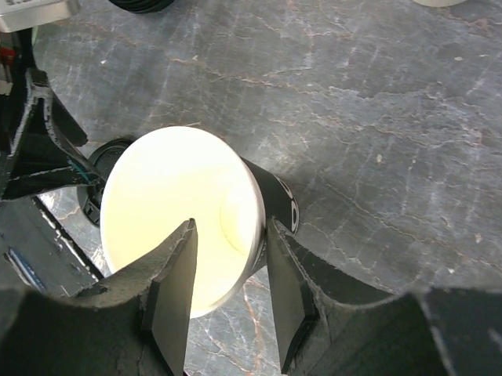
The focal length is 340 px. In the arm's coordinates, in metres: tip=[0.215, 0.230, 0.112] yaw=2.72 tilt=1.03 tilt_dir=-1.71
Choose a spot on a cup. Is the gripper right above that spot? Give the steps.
Cup: at (181, 178)
Going straight down, the gripper lands at: (292, 222)
Gap right in the picture ≈ -0.043 m
Gap up in the picture ≈ 0.026 m
Picture right, in the arm's axes = (cos(yaw), sin(yaw)) = (cos(2.72), sin(2.72)) = (-0.912, 0.409)
Picture up, in the arm's axes = (-sin(yaw), cos(yaw)) = (-0.409, -0.912)
Move = gap right × picture right + gap up × picture up = -0.043 × (-0.912, 0.409) + 0.026 × (-0.409, -0.912) = (0.029, -0.041) m
Target = tip + move = (0.215, 0.230) + (0.029, -0.041) = (0.244, 0.189) m
Length of the move = √(0.029² + (-0.041)²) = 0.050 m
Lined up (within 0.02 m)? 0.050 ≥ 0.02, so no
